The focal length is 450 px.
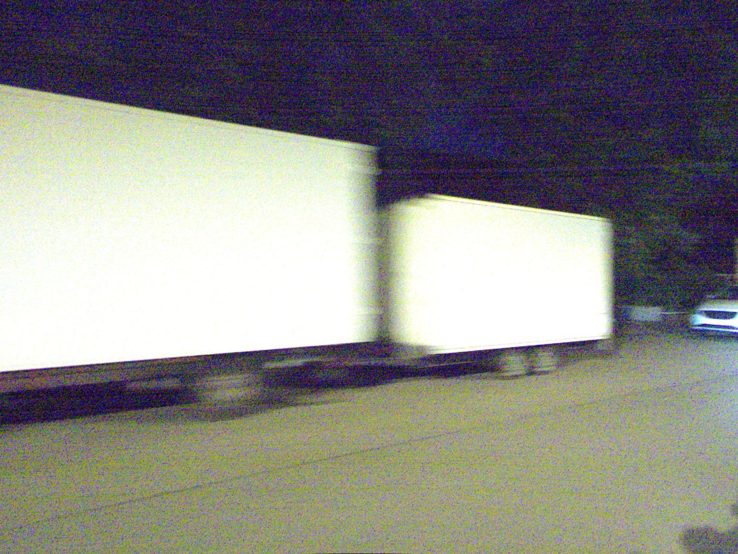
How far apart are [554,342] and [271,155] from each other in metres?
5.78

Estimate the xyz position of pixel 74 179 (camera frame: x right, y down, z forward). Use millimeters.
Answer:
(-2776, -879, 4245)

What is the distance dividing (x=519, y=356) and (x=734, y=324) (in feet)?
30.5

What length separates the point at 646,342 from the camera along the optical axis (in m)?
11.5

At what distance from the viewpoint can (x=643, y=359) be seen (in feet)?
29.7

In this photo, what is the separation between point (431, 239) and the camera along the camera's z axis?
6.46 m

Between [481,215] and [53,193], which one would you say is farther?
[481,215]

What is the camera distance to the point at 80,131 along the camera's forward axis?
4.27 meters

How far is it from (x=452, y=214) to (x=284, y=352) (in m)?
3.04

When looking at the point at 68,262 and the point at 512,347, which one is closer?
the point at 68,262

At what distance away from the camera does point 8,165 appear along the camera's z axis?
3.96 metres

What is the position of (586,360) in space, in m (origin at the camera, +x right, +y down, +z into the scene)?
(4.27, 1.57, 9.00)

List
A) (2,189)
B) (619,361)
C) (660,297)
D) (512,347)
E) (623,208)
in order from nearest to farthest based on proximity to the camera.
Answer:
1. (2,189)
2. (512,347)
3. (619,361)
4. (623,208)
5. (660,297)

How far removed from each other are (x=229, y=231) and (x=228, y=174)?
0.60 meters

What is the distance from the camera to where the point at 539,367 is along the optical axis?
7951 millimetres

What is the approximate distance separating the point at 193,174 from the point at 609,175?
1595cm

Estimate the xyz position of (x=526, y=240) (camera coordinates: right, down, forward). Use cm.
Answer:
(258, -58, 753)

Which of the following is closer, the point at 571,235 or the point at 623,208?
the point at 571,235

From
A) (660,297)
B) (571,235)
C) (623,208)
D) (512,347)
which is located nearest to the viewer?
(512,347)

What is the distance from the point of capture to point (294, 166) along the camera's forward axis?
5.35m

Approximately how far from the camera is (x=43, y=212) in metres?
4.10

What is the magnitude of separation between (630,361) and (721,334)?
6.94m

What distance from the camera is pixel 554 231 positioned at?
7.90 meters
